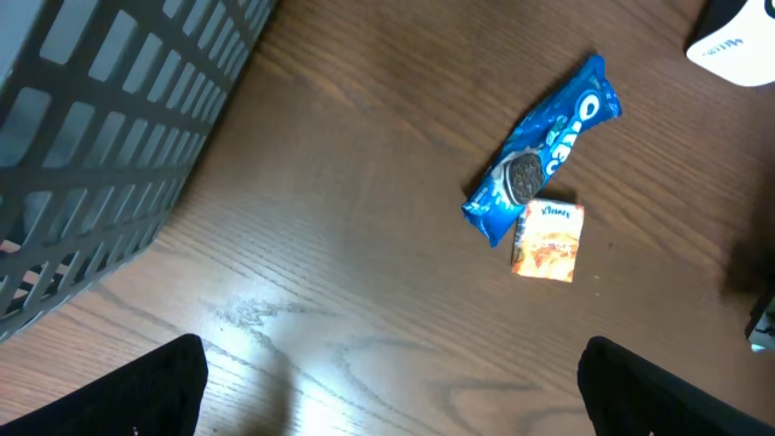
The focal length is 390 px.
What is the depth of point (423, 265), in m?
0.379
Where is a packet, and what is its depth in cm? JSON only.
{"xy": [583, 104], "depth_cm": 33.8}
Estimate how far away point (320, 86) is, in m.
0.352
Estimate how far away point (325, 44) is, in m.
0.349
